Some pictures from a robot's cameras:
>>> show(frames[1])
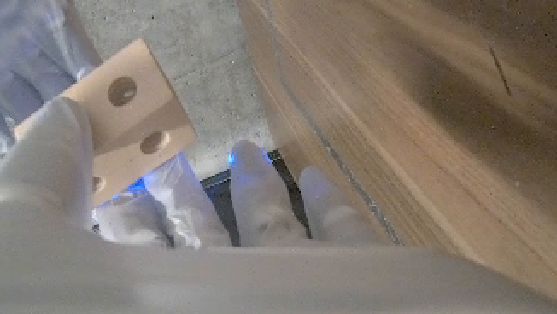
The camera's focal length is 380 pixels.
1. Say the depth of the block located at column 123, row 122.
Around 13.2 cm.
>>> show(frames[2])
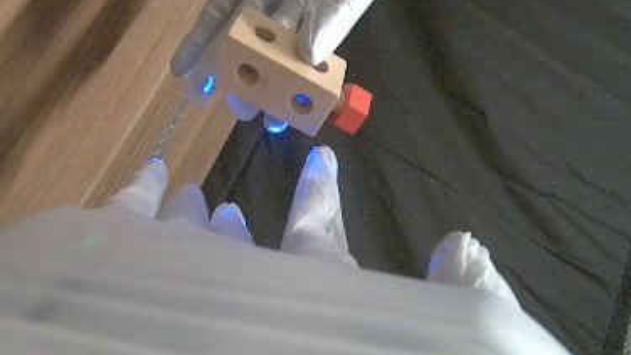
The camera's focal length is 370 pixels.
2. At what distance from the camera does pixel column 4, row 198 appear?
Pixel column 4, row 198 sits about 23.7 cm away.
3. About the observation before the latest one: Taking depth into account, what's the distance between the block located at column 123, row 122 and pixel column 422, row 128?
About 19.6 cm, straight-line.
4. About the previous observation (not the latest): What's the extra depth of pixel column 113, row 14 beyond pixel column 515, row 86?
48.1 cm farther.
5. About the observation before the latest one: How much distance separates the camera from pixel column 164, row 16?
I'd estimate 70.0 cm.
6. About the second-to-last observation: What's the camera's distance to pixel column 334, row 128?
I'd estimate 43.9 cm.
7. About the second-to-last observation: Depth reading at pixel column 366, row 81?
It's roughly 32.3 cm from the lens.
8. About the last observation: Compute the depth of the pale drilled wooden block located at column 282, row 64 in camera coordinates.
It's about 19.8 cm away.
